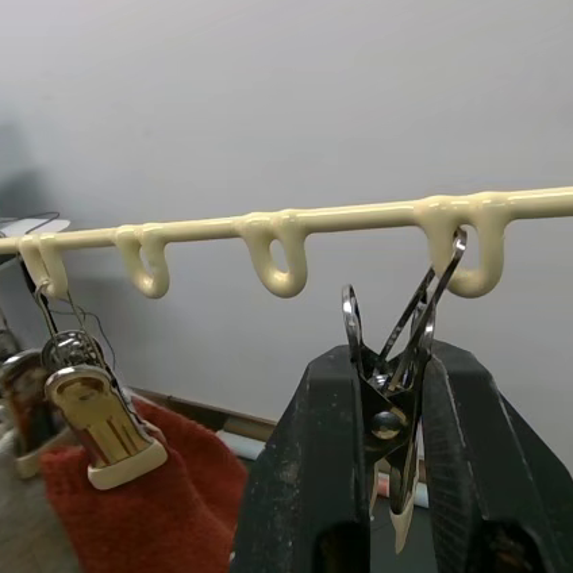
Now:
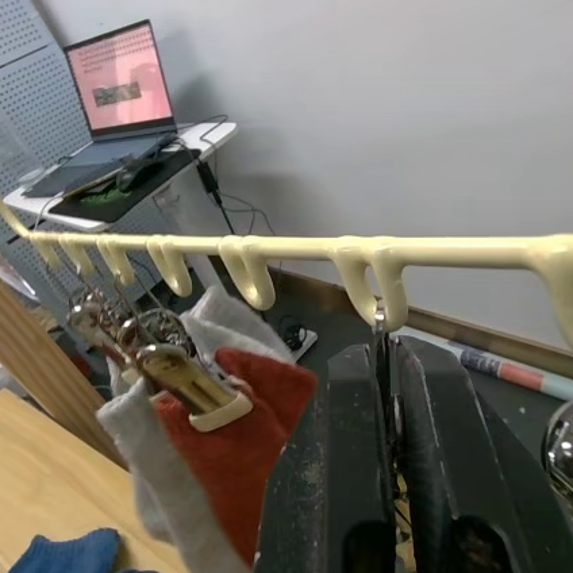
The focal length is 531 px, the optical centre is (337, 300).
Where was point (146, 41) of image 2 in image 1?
out of view
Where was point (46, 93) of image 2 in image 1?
out of view
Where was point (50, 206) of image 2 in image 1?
out of view
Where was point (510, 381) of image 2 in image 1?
hidden
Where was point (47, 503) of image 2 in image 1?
out of view
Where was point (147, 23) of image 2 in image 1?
out of view
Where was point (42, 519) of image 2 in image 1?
out of view
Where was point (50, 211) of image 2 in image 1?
out of view
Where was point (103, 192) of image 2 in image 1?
out of view
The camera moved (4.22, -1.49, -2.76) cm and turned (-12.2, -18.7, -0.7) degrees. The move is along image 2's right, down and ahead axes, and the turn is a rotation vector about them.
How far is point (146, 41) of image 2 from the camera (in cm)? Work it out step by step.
In image 1: out of view, so can't triangulate
Depth ~ 110.3 cm
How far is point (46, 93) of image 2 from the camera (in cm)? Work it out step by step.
In image 1: out of view, so can't triangulate
Depth ~ 141.1 cm
